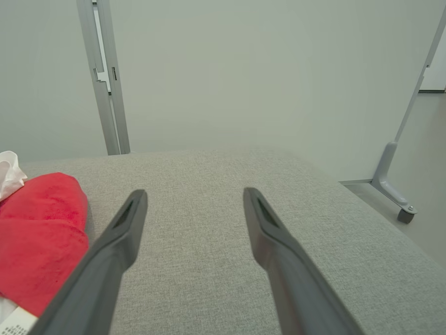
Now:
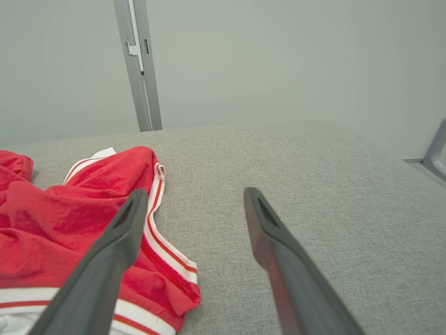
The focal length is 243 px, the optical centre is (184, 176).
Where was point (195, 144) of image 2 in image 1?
[155, 169]
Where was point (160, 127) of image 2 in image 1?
[128, 151]
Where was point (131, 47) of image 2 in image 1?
[99, 73]
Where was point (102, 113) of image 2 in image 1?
[69, 135]
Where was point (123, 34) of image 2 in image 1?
[91, 60]
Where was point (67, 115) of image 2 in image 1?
[33, 137]
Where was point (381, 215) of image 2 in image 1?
[314, 235]
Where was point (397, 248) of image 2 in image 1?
[324, 266]
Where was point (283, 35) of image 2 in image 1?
[242, 69]
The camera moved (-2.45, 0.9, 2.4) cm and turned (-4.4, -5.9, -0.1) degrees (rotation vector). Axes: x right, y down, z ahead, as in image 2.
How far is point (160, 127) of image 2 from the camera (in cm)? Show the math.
In image 1: (128, 151)
Lens distortion: small
Corrected for the turn = (128, 151) rotated by (4.4, 5.9, 0.1) degrees = (153, 132)
Disparity in x = 153 − 160 = -7 px, too small to triangulate
Estimated depth ≈ 78.8 cm
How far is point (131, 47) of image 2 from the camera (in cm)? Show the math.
In image 1: (99, 73)
Lens distortion: small
Corrected for the turn = (99, 73) rotated by (4.4, 5.9, 0.1) degrees = (124, 54)
Disparity in x = 124 − 131 = -7 px, too small to triangulate
Estimated depth ≈ 65.6 cm
